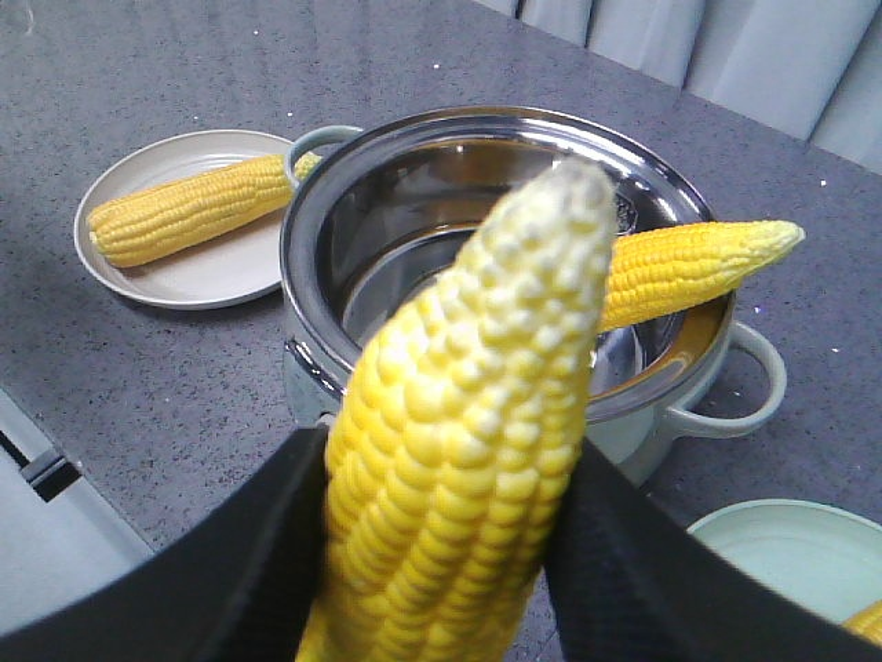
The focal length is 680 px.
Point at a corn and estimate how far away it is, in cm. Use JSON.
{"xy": [451, 454], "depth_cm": 9.5}
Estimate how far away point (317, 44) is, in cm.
74.5
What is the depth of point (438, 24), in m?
0.784
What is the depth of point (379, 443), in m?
0.099
